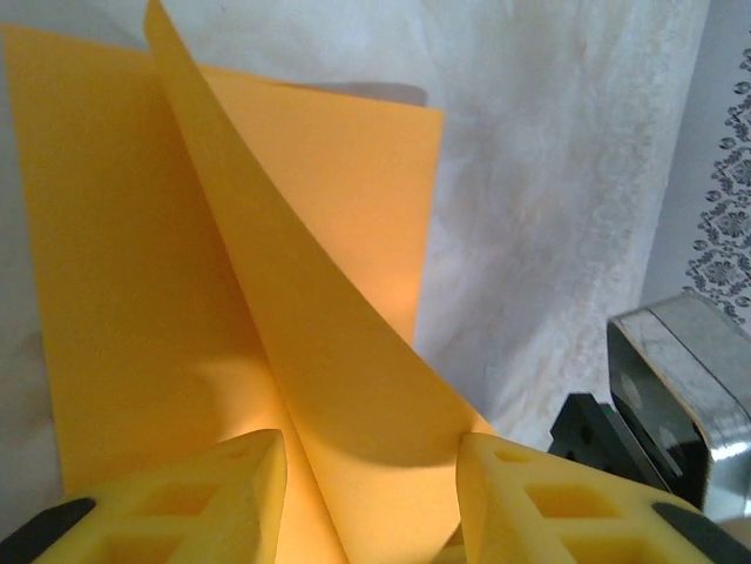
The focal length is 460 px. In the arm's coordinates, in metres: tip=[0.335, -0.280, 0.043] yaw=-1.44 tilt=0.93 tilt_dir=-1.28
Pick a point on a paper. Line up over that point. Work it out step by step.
Paper: at (160, 373)
Where the gripper would land: (371, 454)
Offset right in the image ≈ -0.027 m
Offset up in the image ≈ 0.021 m
Image right, in the arm's axes = (cos(yaw), sin(yaw)) = (cos(-1.44), sin(-1.44)) = (0.130, -0.991)
Image up, in the arm's axes = (-sin(yaw), cos(yaw)) = (0.991, 0.130)
Move = offset right · image right + offset up · image up = -0.027 · (0.130, -0.991) + 0.021 · (0.991, 0.130) = (0.017, 0.029) m
Goal = tip + move = (0.335, -0.280) + (0.017, 0.029) = (0.352, -0.251) m
Length of the move = √(0.017² + 0.029²) = 0.034 m
Lined up before moving (within 0.02 m)? 0.034 ≥ 0.02, so no
